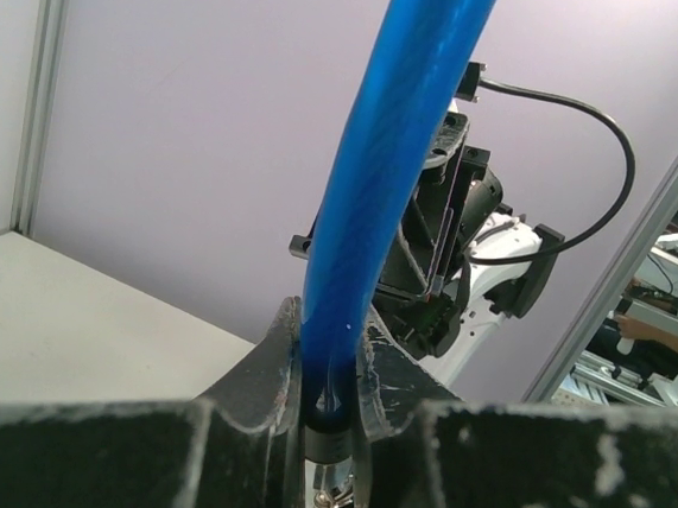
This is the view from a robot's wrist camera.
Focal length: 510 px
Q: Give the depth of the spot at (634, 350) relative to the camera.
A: 1329 millimeters
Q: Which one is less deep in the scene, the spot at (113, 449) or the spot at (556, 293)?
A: The spot at (113, 449)
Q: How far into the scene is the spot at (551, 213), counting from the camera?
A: 820 millimeters
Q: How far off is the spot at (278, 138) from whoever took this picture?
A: 863 millimeters
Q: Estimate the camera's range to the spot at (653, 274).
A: 957 millimeters
